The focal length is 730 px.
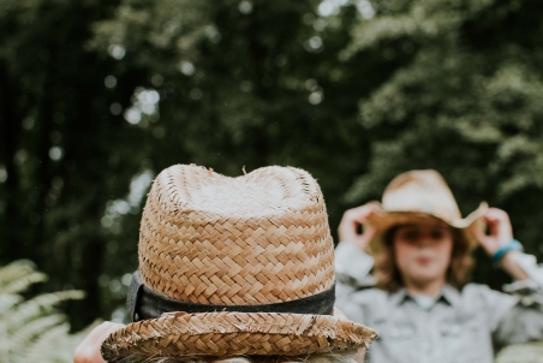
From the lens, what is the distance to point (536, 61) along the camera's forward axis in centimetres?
893

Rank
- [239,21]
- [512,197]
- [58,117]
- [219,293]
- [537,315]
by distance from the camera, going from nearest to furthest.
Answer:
[219,293], [537,315], [512,197], [239,21], [58,117]

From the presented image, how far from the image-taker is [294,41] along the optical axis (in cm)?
1271

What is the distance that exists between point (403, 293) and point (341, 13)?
31.4ft

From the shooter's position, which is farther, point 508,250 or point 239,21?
point 239,21

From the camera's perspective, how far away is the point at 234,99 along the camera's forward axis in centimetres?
1152

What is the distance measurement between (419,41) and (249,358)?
852 cm

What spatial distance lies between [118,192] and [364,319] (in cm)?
1217

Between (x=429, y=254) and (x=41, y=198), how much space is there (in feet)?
48.8

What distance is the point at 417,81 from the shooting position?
9.09 m

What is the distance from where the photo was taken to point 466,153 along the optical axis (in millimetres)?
9107

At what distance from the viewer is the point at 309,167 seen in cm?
1292

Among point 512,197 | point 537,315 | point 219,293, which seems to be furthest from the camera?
point 512,197

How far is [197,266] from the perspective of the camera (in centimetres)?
138

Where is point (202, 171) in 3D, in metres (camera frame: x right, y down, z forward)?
(-0.15, -0.02, 1.65)

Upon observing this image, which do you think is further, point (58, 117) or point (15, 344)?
point (58, 117)

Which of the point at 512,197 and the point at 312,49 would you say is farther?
the point at 312,49

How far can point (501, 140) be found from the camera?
8.38 metres

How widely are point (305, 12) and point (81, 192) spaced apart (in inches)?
236

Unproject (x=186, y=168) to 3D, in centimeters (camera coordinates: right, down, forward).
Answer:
(-18, -2, 163)

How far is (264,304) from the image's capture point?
1.37m

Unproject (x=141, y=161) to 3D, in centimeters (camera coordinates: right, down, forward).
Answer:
(-242, -35, 1438)

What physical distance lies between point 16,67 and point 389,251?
541 inches
